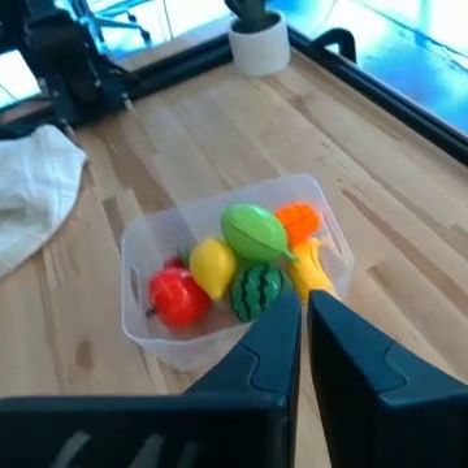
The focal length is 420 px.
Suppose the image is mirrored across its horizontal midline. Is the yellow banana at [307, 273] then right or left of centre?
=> Right.
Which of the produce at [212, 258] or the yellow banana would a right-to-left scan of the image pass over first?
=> The yellow banana.
